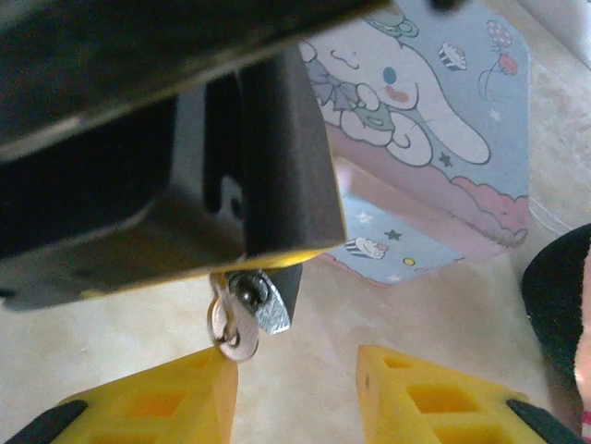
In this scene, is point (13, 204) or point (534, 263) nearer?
point (13, 204)

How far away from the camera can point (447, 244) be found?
130mm

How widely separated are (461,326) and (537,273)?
5.7 centimetres

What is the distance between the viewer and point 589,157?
31.2cm

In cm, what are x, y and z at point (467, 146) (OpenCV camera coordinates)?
(6.2, -2.9, 13.1)

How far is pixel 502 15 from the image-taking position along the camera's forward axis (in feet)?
1.151

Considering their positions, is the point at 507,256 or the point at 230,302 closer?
the point at 230,302

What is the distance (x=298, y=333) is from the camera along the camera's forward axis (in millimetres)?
161

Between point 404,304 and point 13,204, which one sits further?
point 404,304

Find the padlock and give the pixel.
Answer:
(270, 298)

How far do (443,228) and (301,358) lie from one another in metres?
0.081

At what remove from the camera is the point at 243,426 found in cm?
13.9

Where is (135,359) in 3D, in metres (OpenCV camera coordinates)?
(-0.060, 0.050, 0.134)

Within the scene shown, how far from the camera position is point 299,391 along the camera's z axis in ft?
0.498

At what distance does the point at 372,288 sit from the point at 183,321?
9.2cm

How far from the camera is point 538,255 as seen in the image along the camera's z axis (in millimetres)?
210

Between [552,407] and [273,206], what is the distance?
0.229 meters

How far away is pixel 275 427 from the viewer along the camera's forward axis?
14.3cm
